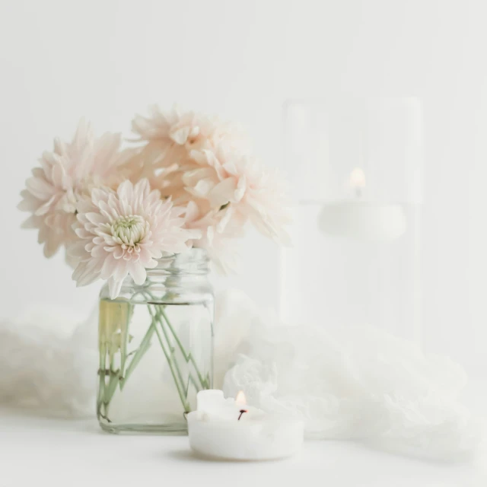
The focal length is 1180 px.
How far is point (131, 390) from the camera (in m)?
0.76
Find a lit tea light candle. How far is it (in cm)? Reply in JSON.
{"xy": [240, 430], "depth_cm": 68.0}
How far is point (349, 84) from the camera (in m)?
1.13
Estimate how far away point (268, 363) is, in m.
0.77
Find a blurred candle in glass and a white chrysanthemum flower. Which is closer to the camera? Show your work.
Blurred candle in glass: at (354, 214), depth ≈ 86.3 cm
White chrysanthemum flower: at (68, 183), depth ≈ 75.6 cm
Compare the depths: 75.6 < 86.3
Closer to the camera: white chrysanthemum flower
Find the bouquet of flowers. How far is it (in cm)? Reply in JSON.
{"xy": [148, 218], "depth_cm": 72.1}
